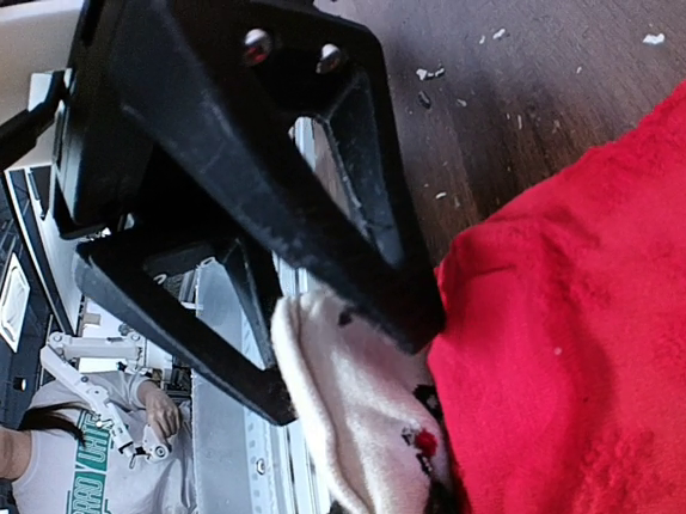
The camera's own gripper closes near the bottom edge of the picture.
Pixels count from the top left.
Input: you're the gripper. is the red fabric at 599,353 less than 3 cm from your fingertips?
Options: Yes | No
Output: No
